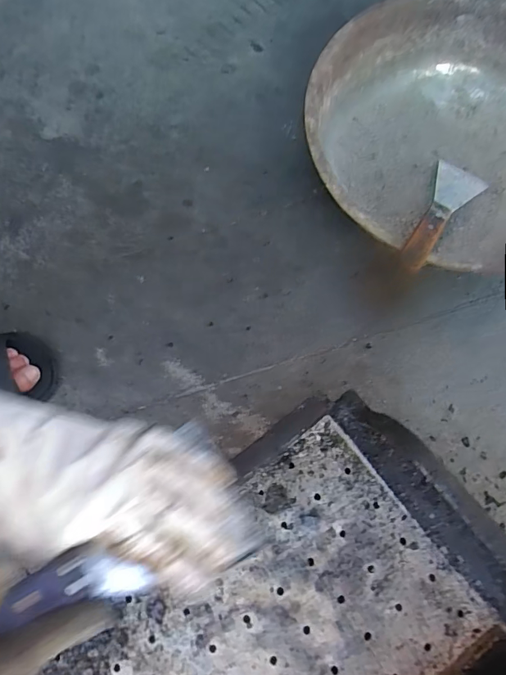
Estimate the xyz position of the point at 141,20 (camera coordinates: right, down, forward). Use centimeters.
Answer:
(-17.3, -49.4, 68.8)

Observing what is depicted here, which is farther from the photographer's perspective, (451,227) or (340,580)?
(451,227)

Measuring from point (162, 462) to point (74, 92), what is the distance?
60.4cm

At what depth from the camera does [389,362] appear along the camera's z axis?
1.865ft

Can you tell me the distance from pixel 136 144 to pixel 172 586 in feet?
1.92

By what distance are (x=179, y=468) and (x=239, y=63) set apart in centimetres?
62.5

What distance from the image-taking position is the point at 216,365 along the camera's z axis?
57.0cm

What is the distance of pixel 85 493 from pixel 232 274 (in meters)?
0.37

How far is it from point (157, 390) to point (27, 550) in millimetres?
290

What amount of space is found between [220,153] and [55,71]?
28.9 cm

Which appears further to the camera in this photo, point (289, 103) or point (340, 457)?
point (289, 103)

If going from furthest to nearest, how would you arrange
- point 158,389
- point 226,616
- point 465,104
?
point 465,104 > point 158,389 > point 226,616

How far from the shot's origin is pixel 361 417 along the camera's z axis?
0.37m

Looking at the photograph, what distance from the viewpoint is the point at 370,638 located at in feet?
1.34

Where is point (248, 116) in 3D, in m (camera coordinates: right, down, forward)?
(-0.007, -0.331, 0.661)

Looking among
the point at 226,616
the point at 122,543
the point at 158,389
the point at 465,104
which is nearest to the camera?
the point at 122,543

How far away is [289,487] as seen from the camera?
1.451ft

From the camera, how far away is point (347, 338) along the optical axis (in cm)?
57.6

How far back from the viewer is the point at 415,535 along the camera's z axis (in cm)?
42.8

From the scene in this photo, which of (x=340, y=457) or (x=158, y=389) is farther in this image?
(x=158, y=389)

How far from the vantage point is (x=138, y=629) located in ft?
1.36

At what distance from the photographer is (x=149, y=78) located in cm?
67.2

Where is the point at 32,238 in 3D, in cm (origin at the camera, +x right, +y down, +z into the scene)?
(-30.6, -13.8, 61.4)
